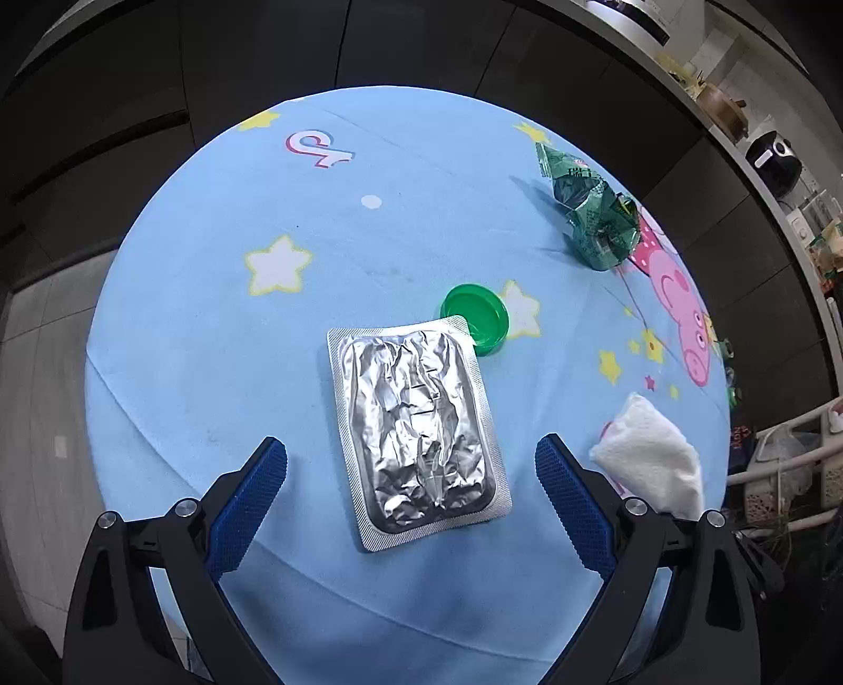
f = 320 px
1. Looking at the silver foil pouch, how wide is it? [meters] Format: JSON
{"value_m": 0.062}
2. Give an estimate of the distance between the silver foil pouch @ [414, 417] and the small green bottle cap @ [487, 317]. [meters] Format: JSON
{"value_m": 0.072}
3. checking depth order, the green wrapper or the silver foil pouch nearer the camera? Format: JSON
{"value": "silver foil pouch"}
